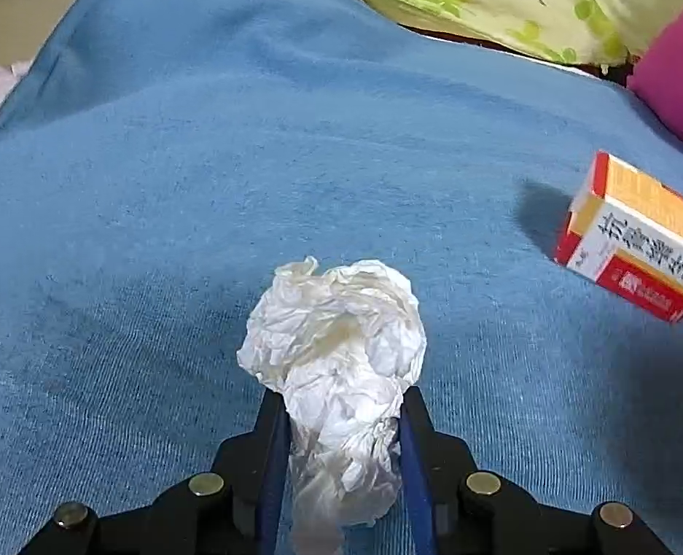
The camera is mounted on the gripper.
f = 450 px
| measured depth of pixel column 611, row 36 (centimetres) | 57.0 |
| pixel column 212, row 197 to pixel column 100, row 156 dist (centimetres) | 9.1 |
| pixel column 406, row 251 depth (from camera) (centimetres) | 20.3 |
| pixel column 212, row 197 z-depth (centimetres) | 21.8 |
| lens-to-pixel column 395, row 146 distance (centimetres) | 26.6 |
| pixel column 406, row 251 ↔ pixel column 286, row 178 distance (centimetres) | 7.7 |
